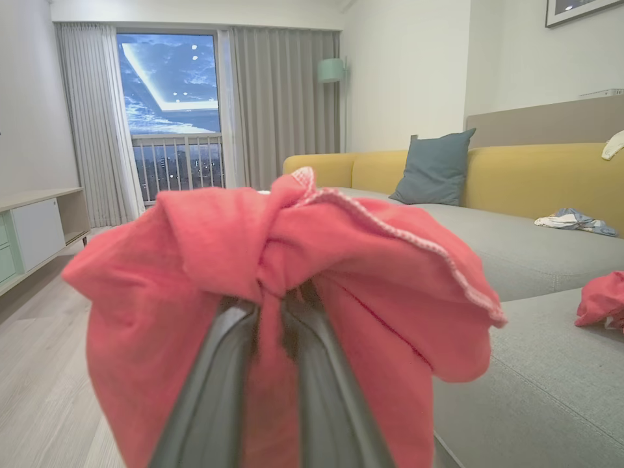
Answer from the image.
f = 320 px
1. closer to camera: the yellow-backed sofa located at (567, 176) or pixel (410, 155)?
the yellow-backed sofa located at (567, 176)
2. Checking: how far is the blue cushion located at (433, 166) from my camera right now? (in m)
1.950 meters
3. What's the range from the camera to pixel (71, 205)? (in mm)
2078 millimeters
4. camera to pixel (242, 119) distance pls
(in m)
3.728 meters
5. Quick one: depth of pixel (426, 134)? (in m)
2.668 meters
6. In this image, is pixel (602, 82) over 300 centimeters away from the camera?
nope
